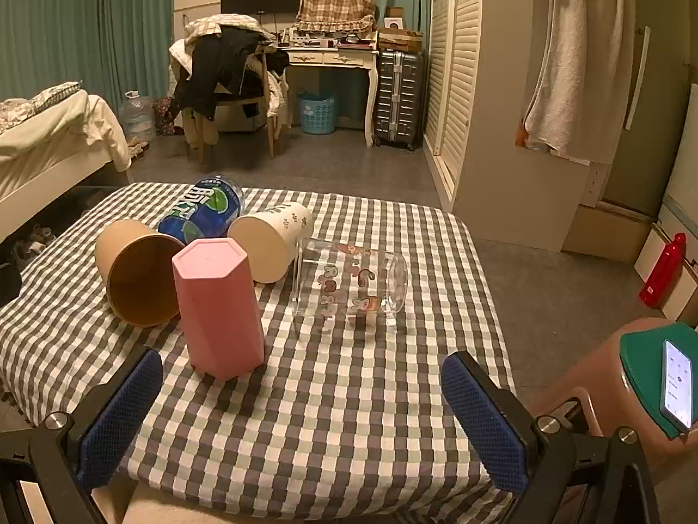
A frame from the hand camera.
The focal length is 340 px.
Q1. Which of the pink hexagonal cup seen at (220, 316) or the white paper cup seen at (269, 235) sits with a smaller gap to the image's lower border?
1) the white paper cup 2) the pink hexagonal cup
A1. 2)

Q2. If you spun the picture half a turn, which of the pink hexagonal cup seen at (220, 316) or the white paper cup seen at (269, 235) would sit lower in the frame?
1) the pink hexagonal cup 2) the white paper cup
A2. 2)

